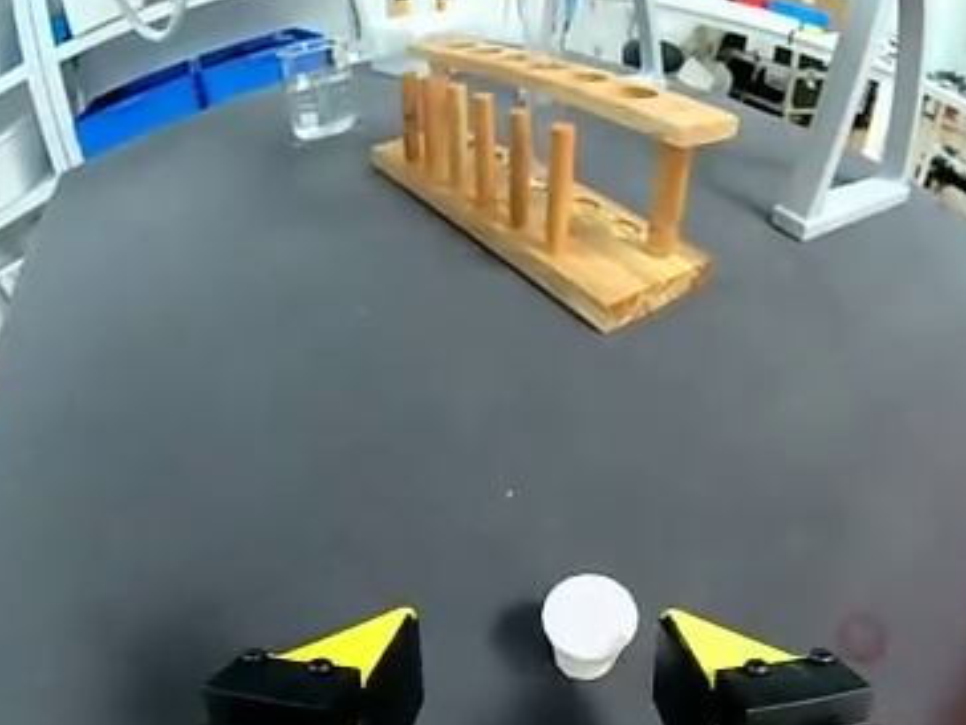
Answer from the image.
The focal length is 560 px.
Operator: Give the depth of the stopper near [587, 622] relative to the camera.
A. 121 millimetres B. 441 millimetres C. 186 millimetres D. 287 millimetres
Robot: A. 121 millimetres
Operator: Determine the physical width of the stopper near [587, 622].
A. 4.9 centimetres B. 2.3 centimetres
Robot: B. 2.3 centimetres
